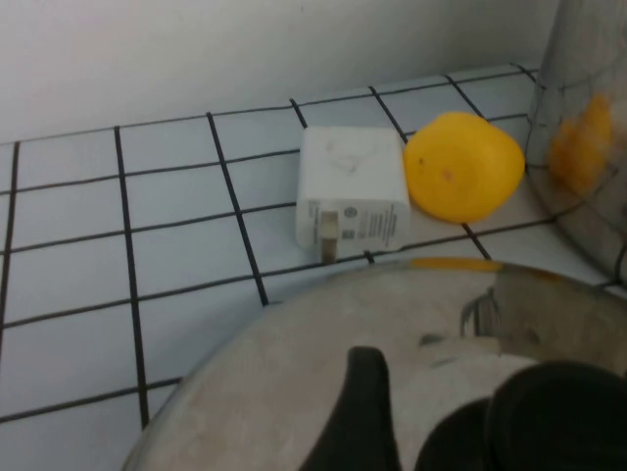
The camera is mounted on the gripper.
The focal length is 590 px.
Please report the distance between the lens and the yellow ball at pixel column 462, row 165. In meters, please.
Looks like 0.294 m.
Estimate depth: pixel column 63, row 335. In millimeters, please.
That's 260 mm.
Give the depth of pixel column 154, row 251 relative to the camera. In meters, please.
Around 0.302 m.
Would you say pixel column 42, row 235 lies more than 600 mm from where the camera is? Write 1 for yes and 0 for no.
0
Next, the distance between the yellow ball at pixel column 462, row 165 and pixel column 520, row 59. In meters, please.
They're about 0.210 m apart.
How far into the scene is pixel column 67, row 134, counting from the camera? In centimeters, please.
I'd say 38.9 cm.
